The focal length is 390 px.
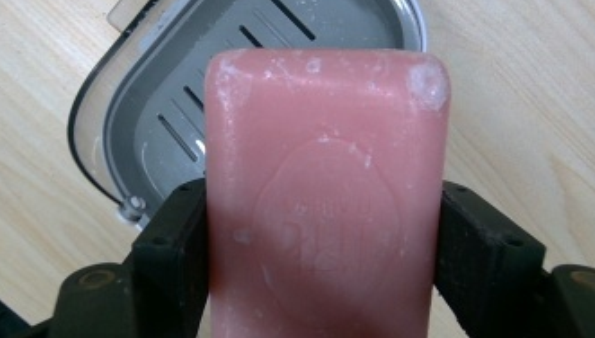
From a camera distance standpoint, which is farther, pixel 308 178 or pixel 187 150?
pixel 187 150

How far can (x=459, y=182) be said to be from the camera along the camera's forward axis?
186 mm

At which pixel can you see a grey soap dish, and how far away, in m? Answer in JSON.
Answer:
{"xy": [173, 101], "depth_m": 0.157}

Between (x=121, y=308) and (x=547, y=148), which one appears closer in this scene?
(x=121, y=308)

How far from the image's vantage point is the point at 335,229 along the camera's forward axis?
3.24 inches

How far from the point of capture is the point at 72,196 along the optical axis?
0.649 ft

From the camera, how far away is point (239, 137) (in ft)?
0.26

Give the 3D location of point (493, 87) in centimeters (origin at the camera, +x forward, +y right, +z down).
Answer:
(17.7, 8.7, -3.6)

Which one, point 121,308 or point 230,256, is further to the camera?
point 230,256

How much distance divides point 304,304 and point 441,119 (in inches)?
1.91

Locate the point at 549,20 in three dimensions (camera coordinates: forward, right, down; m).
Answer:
(0.171, 0.107, -0.063)

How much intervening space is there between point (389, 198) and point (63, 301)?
62 millimetres

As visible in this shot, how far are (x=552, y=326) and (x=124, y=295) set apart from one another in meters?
0.07

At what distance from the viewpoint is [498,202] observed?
0.19m

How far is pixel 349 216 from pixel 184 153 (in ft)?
0.31

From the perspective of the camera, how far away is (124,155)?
0.15 metres

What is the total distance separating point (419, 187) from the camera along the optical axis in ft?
0.27

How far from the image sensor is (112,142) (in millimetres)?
151
